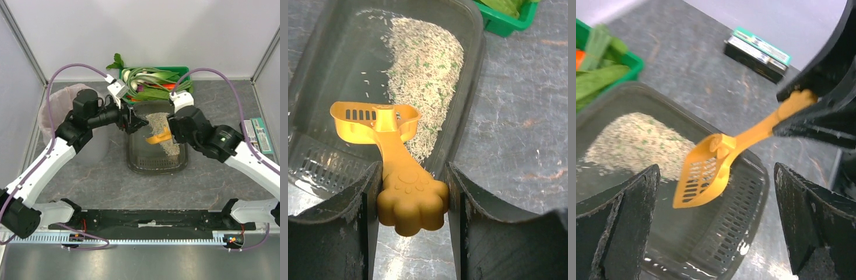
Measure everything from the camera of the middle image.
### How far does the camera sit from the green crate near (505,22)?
Along the camera's viewing axis, the green crate near (505,22) is 15.1 in out.

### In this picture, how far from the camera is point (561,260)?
Point (561,260) has a depth from the camera of 1.6 in.

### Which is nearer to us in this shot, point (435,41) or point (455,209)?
In this photo, of point (435,41) and point (455,209), the one closer to the camera is point (455,209).

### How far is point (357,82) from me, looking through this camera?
Measured from the camera, point (357,82) is 15.7 in away.

